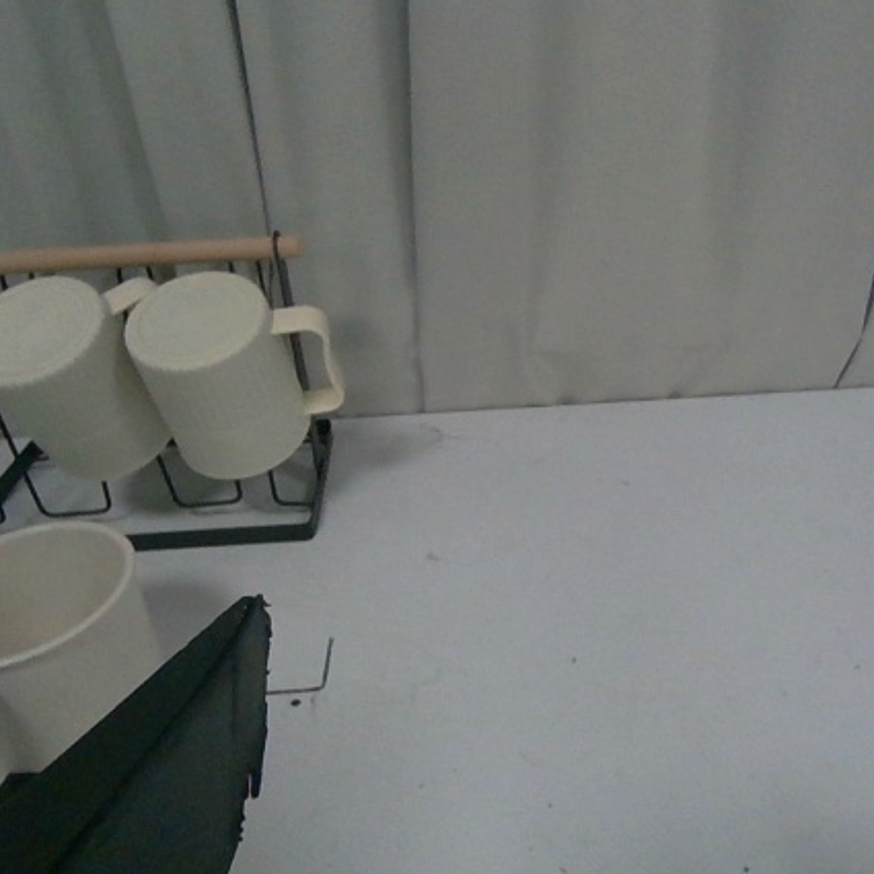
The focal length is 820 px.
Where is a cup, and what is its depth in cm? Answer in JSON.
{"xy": [210, 354], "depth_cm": 41.9}
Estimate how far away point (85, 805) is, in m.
0.066
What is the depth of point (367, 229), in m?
0.546
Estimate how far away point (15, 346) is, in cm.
42.1
